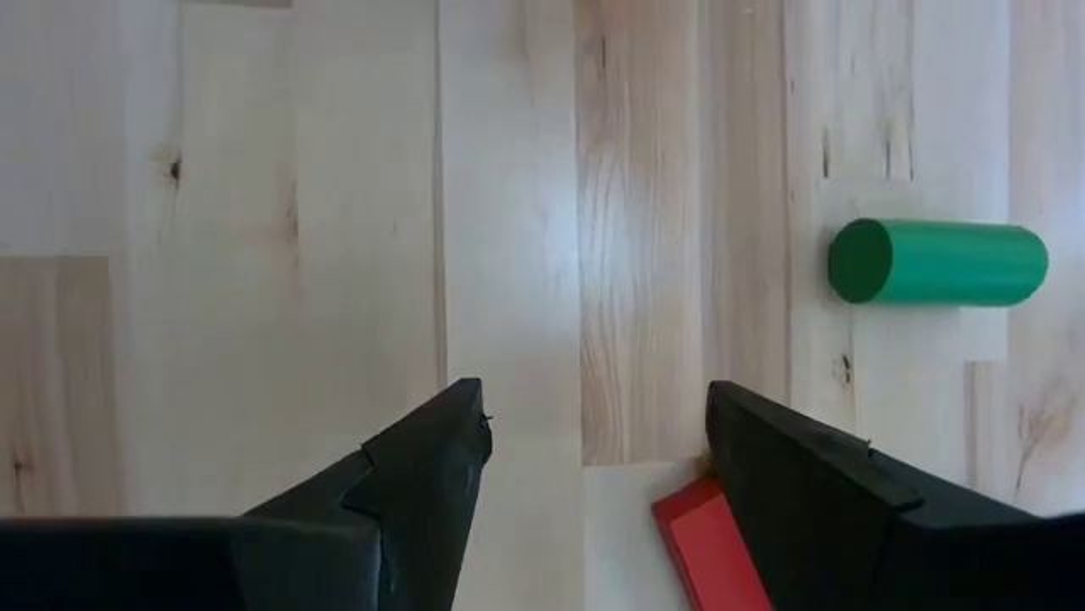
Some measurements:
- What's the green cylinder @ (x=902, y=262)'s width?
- approximately 2.7 cm
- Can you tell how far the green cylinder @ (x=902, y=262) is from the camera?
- approximately 17.5 cm
